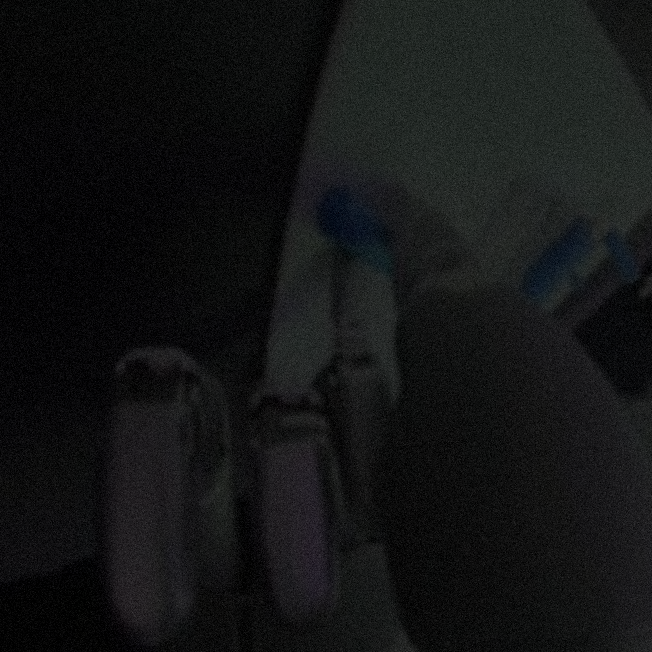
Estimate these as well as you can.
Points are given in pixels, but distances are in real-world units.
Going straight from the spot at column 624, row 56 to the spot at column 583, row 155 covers 5.3 cm.
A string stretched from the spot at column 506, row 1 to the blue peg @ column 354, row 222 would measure 7.5 cm.
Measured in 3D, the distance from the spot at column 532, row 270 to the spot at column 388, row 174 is 12.2 cm.
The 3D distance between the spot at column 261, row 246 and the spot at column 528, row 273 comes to 15.7 cm.
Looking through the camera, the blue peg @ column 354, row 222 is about 10.5 cm away.
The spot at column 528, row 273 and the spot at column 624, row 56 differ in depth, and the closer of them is the spot at column 624, row 56.
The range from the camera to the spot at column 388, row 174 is 10.9 cm.
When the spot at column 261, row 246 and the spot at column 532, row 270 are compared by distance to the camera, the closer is the spot at column 261, row 246.
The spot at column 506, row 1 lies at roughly 6.8 cm from the camera.
